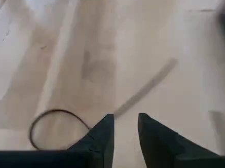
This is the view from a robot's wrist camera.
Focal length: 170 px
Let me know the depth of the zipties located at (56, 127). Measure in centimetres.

17.0

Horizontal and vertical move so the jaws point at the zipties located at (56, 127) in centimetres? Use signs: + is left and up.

6.7, -4.0

